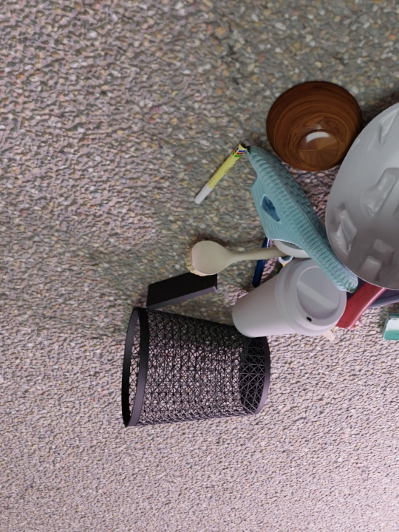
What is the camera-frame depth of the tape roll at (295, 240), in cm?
112.6
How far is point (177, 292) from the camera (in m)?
1.21
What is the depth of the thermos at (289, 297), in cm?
118.1
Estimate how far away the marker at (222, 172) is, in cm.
108.0
